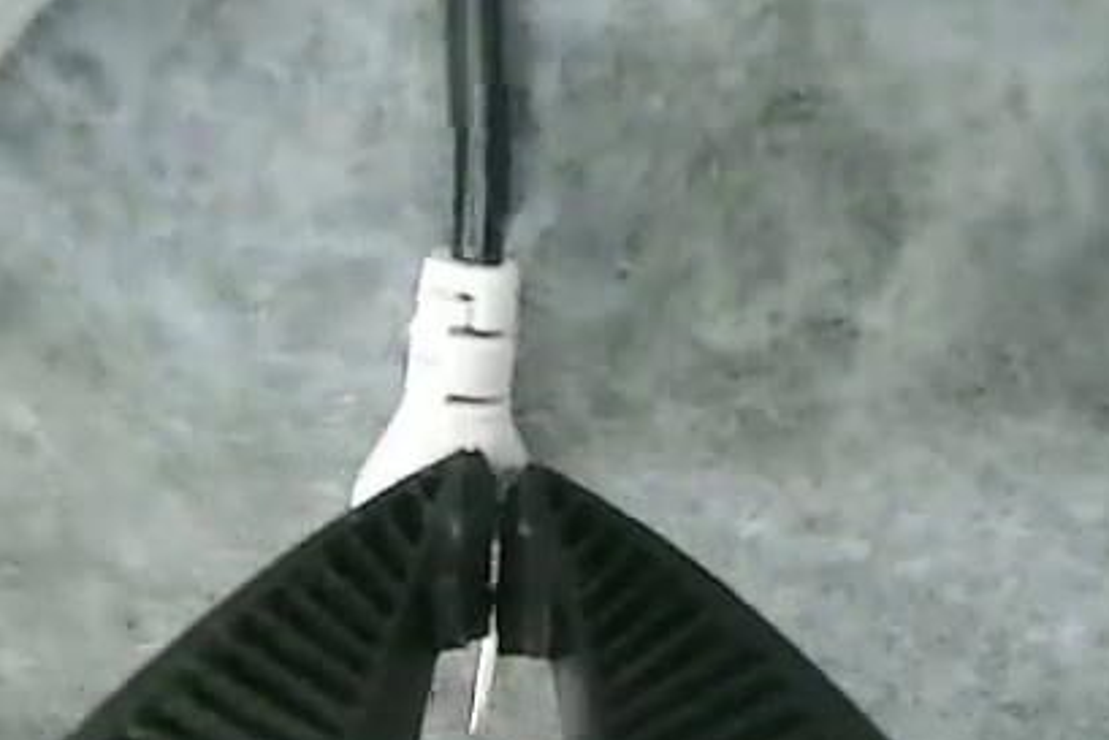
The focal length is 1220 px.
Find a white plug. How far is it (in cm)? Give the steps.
Position in the image: (456, 407)
Opposite edges: (430, 258), (439, 459)
Size in pixels = √((439 - 430)² + (459 - 258)²) = 201 px
Actual size ≈ 2.0 cm
Depth = focal length × actual size / size in pixels = 1220 × 2.0 / 201 = 12.1 cm
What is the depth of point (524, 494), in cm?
11.8
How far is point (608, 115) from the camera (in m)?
0.111
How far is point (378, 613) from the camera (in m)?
0.101
